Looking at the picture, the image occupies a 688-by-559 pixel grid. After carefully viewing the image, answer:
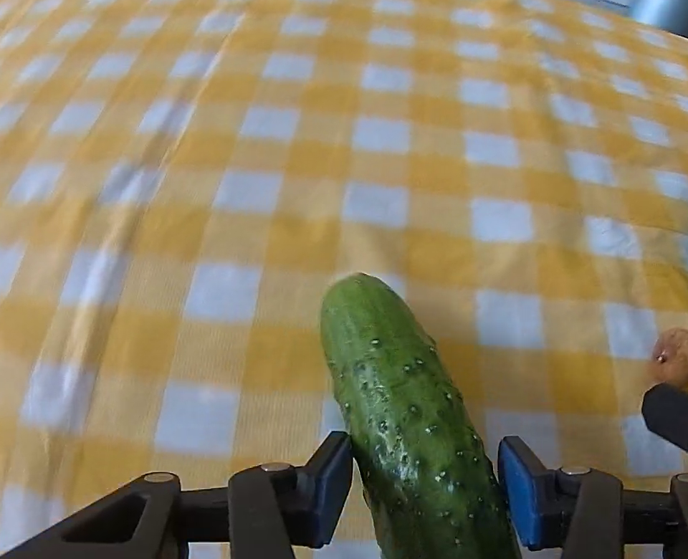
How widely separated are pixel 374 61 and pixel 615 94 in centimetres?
18.1

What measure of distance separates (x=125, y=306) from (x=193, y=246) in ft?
0.136

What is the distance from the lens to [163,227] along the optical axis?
0.804ft

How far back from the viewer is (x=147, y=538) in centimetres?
7.5

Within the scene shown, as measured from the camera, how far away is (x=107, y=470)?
0.590ft

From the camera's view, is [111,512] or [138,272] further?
[138,272]

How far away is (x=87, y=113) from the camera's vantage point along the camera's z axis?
11.58 inches

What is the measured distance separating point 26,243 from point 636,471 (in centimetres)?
30.3

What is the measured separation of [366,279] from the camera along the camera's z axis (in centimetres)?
17.8

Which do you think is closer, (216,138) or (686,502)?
(686,502)

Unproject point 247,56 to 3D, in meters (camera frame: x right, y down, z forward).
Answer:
(-0.068, -0.147, 0.330)

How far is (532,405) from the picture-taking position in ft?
0.666

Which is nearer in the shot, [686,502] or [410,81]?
[686,502]

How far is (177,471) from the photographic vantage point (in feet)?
0.597

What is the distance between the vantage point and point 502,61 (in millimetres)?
349

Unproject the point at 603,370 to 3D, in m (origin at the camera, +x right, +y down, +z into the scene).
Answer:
(0.114, 0.040, 0.214)

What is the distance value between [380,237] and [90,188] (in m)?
0.155
